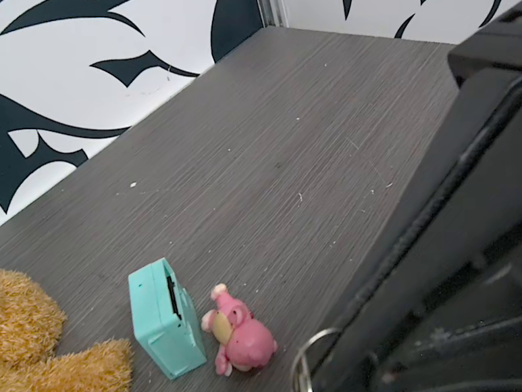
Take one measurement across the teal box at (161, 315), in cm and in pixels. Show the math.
True span ≈ 7.9 cm
Edge pixels: (139, 270), (189, 370)
Span in the image = sqrt((189 - 139)^2 + (370 - 270)^2) = 112 px
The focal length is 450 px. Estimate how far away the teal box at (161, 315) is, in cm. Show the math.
Depth = focal length * true span / span in the image = 450 * 7.9 / 112 = 31.7 cm
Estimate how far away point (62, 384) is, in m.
0.316
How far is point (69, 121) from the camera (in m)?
0.609
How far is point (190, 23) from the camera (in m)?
0.733
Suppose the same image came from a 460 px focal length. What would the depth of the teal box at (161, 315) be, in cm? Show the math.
Depth = focal length * true span / span in the image = 460 * 7.9 / 112 = 32.4 cm
